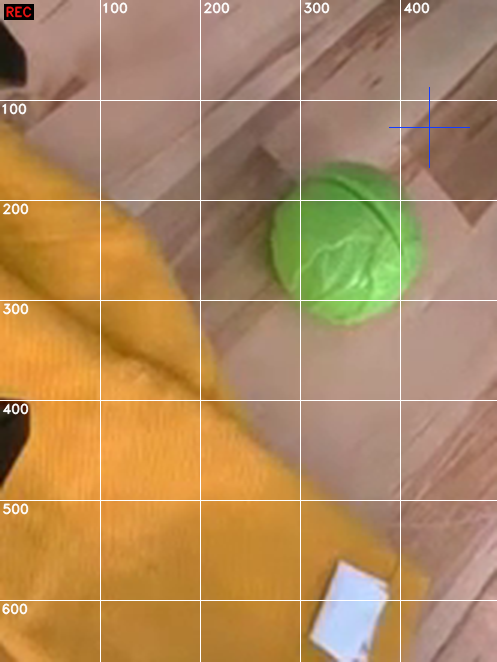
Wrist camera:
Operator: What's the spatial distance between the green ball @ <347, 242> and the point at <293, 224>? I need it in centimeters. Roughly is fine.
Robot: 2
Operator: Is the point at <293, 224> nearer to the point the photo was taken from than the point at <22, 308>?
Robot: No.
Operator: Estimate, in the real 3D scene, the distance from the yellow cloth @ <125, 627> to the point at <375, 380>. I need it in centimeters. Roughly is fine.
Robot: 12
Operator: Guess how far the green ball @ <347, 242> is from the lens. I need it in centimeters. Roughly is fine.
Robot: 31
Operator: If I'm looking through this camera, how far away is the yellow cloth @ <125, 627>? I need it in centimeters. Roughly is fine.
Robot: 28
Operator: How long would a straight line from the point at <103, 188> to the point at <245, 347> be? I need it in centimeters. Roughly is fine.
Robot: 7
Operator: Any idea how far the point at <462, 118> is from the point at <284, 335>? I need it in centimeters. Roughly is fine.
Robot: 12
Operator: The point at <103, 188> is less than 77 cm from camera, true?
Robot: Yes.
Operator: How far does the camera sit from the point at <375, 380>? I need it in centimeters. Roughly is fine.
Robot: 35
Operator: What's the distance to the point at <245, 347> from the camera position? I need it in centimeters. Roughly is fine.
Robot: 33
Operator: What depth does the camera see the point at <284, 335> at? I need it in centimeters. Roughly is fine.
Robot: 34
